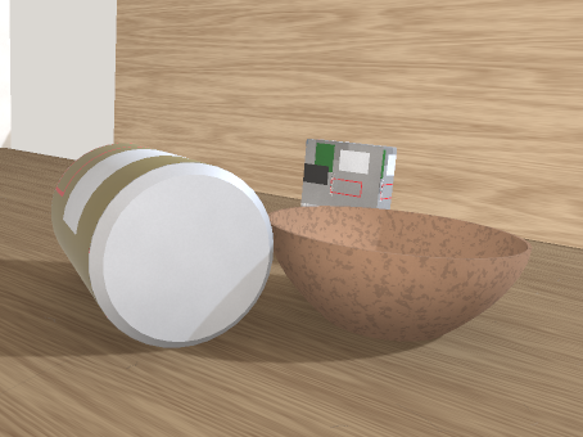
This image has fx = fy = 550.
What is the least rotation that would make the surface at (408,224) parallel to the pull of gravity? 14°
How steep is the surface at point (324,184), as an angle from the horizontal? 90°
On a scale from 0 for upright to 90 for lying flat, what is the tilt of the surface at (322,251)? 8°
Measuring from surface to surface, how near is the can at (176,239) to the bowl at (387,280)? 0.6 cm
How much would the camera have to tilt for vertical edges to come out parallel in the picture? 9°
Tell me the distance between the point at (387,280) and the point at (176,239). 8.2 cm
